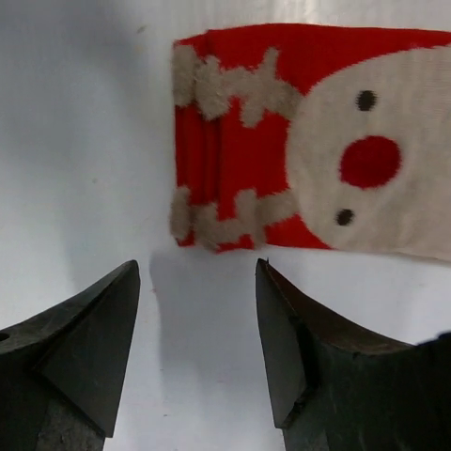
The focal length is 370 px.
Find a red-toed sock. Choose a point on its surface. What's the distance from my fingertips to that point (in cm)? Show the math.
Where the fingertips would meet: at (195, 269), depth ≈ 14.9 cm
Red-toed sock: at (325, 136), depth ≈ 12.7 cm
Ahead = object depth - fingertip depth = 12.7 - 14.9 = -2.2 cm
Right of the fingertips ≈ 4.6 cm
Down from the fingertips ≈ -4.8 cm
Straight-line distance = sqrt(ahead^2 + right^2 + down^2) = sqrt((-2.2)^2 + 4.6^2 + (-4.8)^2) = 7.0 cm
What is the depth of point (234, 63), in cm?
11.8
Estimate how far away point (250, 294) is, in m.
0.16
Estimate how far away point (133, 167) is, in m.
0.15
